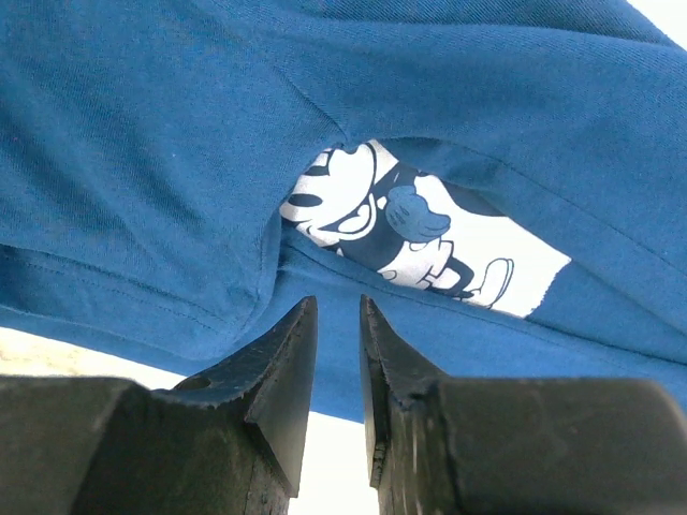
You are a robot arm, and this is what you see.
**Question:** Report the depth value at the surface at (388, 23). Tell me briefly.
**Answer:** From the lens, the surface at (388, 23) is about 12.7cm away.

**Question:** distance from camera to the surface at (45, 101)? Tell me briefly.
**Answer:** The surface at (45, 101) sits 14.0cm from the camera.

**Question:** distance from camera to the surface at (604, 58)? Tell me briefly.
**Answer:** The surface at (604, 58) has a depth from the camera of 14.5cm.

